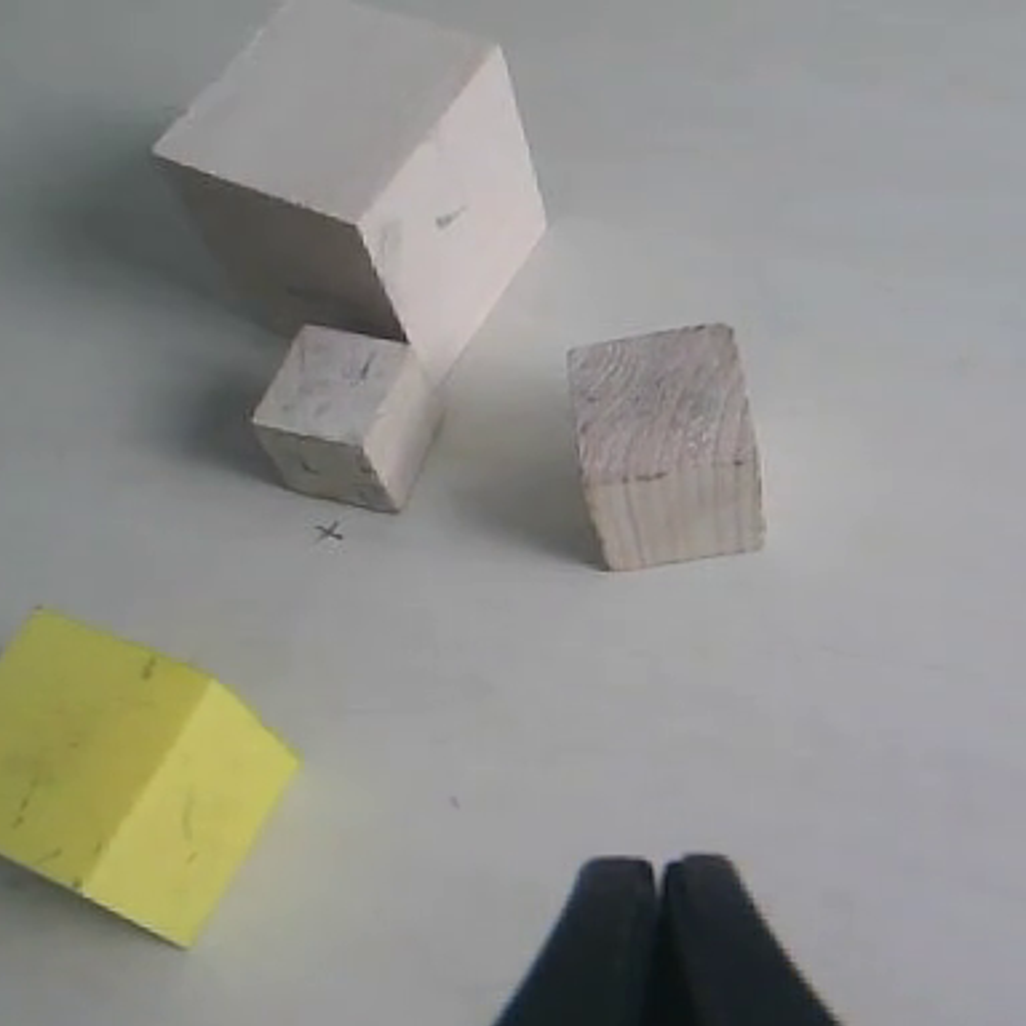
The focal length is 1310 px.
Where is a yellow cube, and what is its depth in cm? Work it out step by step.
Pixel: (97, 760)
Edges: (51, 877), (162, 658)
Apparent size = sqrt((162 - 51)**2 + (877 - 658)**2) = 246 px
Actual size ~ 5.9 cm
Depth = focal length * actual size / apparent size = 1310 * 5.9 / 246 = 31.4 cm
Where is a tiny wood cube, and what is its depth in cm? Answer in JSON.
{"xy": [346, 420], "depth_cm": 39.1}
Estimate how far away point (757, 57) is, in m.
0.50
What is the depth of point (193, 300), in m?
0.48
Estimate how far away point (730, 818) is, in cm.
36.3
